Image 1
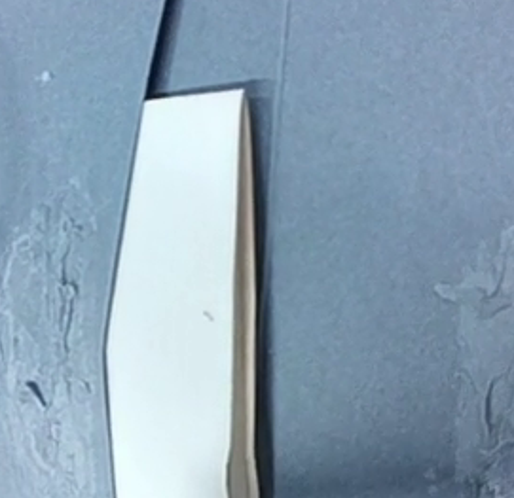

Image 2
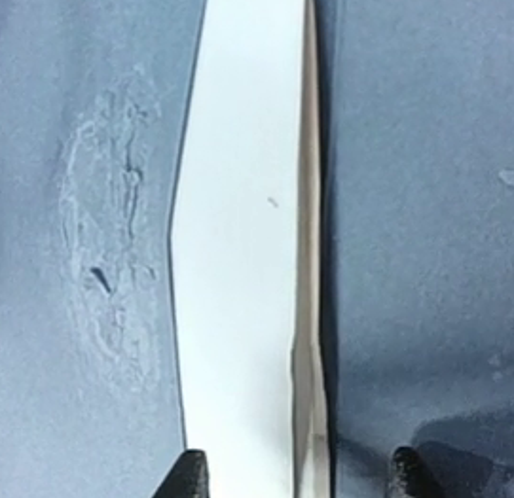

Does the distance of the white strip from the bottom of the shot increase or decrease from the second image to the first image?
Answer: decrease
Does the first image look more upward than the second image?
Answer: yes
